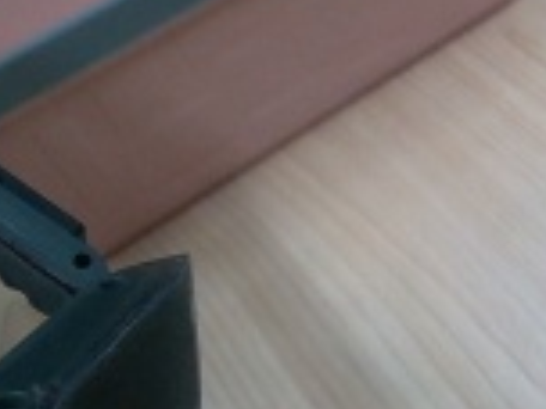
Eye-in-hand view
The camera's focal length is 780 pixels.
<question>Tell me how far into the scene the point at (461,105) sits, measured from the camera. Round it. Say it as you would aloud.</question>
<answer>Thirty centimetres.</answer>
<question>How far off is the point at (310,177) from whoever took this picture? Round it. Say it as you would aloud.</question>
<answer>Thirty centimetres.</answer>
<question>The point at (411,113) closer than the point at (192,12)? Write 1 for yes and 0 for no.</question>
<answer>0</answer>
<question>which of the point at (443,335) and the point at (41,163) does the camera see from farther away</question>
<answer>The point at (41,163).</answer>
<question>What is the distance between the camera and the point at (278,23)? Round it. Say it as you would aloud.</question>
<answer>Twenty-eight centimetres.</answer>
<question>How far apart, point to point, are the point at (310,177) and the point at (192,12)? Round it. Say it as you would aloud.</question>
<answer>Eight centimetres.</answer>
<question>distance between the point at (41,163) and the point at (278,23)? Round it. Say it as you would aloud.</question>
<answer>Nine centimetres.</answer>
